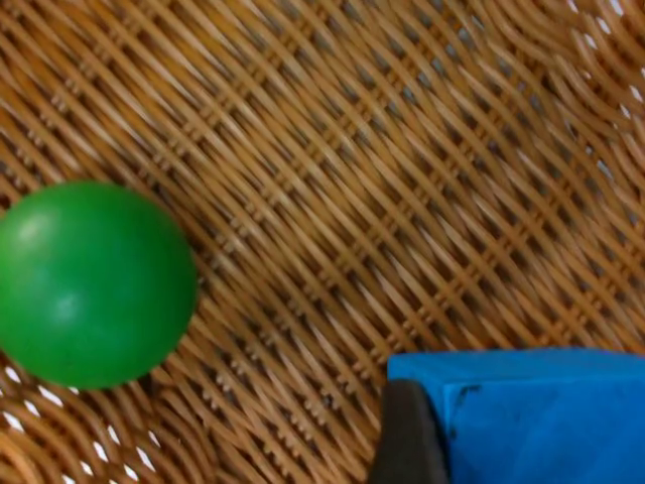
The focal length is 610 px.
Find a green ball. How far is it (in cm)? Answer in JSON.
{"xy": [94, 285], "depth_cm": 12.1}
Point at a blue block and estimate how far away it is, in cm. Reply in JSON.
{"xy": [544, 415], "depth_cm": 11.1}
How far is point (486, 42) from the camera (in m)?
0.159
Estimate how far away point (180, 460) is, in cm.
15.8
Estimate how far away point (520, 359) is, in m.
0.137
